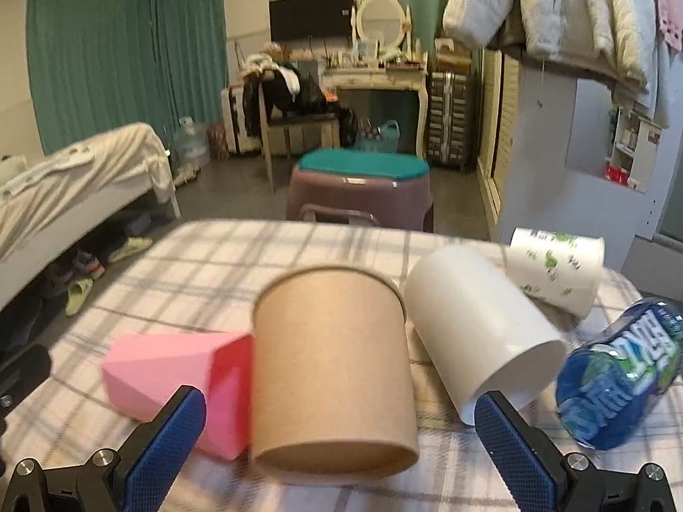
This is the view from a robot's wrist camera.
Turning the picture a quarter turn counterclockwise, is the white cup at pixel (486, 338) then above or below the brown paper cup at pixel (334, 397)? above
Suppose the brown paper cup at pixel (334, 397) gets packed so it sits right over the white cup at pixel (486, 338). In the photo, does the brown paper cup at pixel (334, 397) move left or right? right
